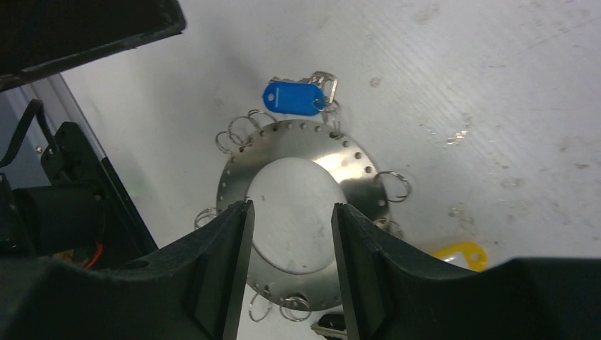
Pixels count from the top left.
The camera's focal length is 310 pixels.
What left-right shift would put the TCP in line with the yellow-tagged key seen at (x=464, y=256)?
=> Right by 0.102 meters.
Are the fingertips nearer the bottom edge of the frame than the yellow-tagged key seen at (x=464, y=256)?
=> No.
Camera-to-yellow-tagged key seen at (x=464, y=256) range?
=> 0.182 meters.
